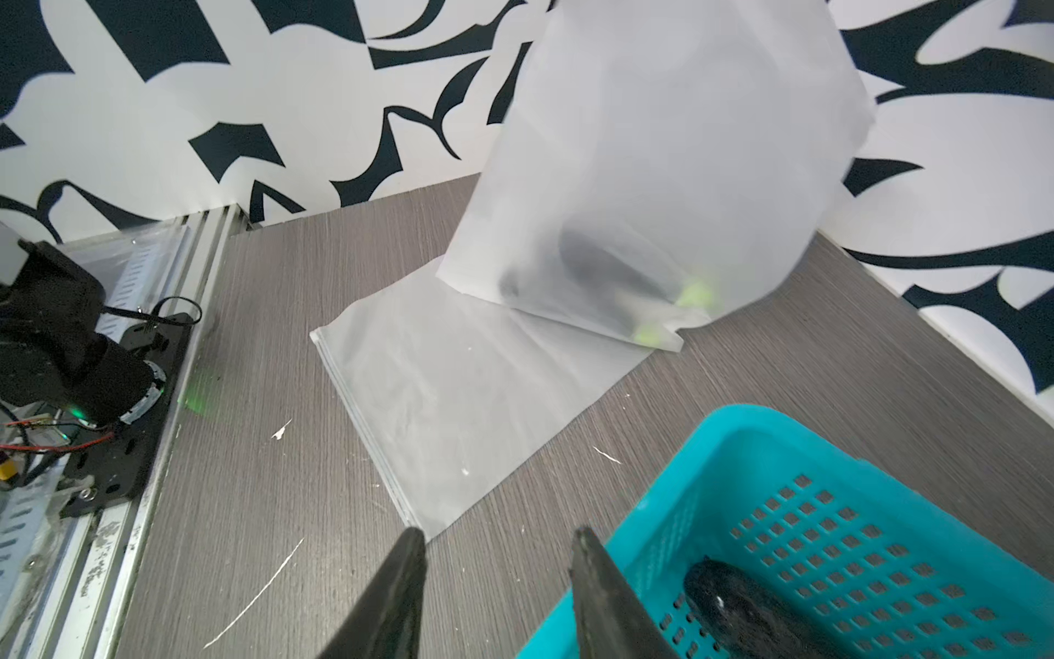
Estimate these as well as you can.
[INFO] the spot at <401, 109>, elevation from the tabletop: 0.07 m
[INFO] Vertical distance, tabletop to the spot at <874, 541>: 0.09 m
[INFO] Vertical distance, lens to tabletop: 0.30 m
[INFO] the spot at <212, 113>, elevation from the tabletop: 0.12 m
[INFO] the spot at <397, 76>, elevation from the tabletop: 0.11 m
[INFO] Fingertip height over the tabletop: 0.20 m
